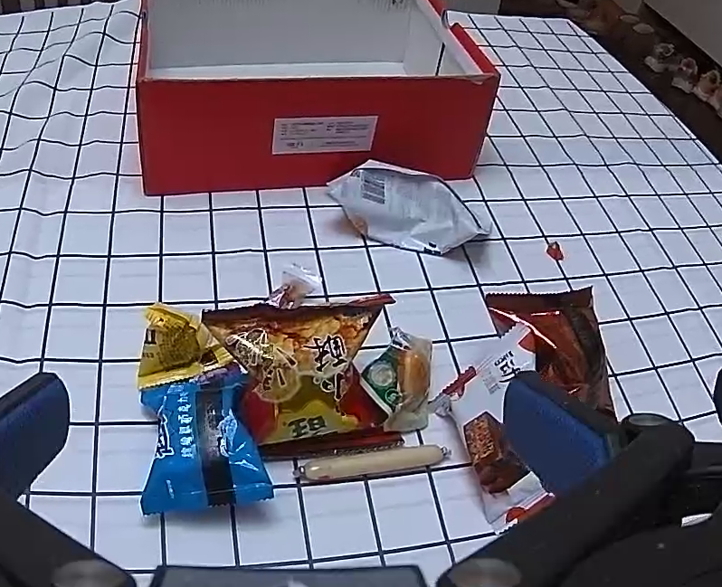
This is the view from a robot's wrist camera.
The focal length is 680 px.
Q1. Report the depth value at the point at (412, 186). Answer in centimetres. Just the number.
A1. 51.3

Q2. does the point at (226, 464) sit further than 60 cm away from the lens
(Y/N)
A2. N

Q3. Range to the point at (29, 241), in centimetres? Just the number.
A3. 45.8

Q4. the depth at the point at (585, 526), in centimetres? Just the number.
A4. 7.4

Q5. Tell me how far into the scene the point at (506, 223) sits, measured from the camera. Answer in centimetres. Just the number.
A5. 55.2

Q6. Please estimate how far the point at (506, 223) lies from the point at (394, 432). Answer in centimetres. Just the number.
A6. 22.7

